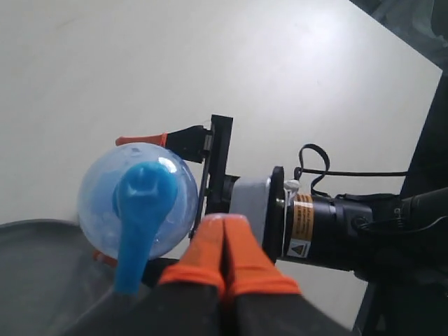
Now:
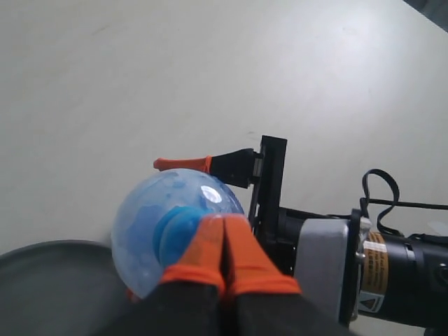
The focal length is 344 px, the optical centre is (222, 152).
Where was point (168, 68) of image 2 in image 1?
[132, 61]
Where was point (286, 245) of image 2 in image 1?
[227, 202]
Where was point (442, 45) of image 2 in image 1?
[387, 43]
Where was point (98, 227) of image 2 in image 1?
[65, 207]
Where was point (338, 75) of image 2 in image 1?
[292, 69]
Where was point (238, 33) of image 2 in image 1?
[199, 29]
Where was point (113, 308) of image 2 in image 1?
[80, 280]
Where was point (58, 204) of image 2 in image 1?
[25, 186]
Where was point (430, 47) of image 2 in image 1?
[375, 44]
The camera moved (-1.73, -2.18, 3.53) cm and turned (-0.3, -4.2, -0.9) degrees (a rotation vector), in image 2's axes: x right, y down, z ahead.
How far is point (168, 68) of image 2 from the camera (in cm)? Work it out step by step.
Match in image 1: (132, 61)
Lens distortion: small
With the camera's turn undone = (132, 61) rotated by (0.3, 4.2, 0.9) degrees = (160, 59)
Disparity in y = 59 - 68 = -9 px, too small to triangulate
Estimated depth ≈ 45.9 cm
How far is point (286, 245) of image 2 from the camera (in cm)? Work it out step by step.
Match in image 1: (227, 202)
Lens distortion: small
With the camera's turn undone = (227, 202) rotated by (0.3, 4.2, 0.9) degrees = (252, 201)
Disparity in y = 201 - 245 = -44 px
Pixels from centre = 201 - 152 = 49 px
Depth = (focal length · move down - pixels from centre · move ahead) / disparity = (344 · (-2.18) - 49 · 3.53) / (-44) = (-749.92 - 172.97) / (-44) = -922.89 / (-44) = 21.0 cm
